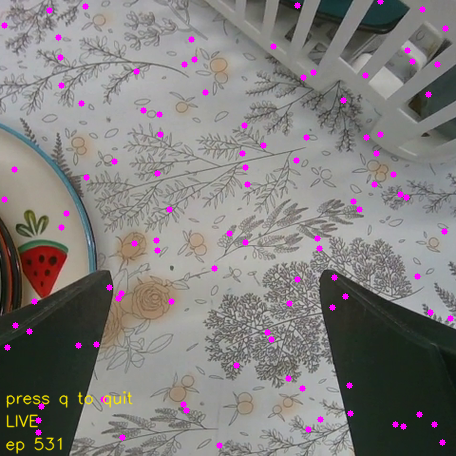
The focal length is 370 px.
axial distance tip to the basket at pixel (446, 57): 0.075 m
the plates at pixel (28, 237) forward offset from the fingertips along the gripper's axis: 0.070 m
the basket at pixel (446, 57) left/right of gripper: right
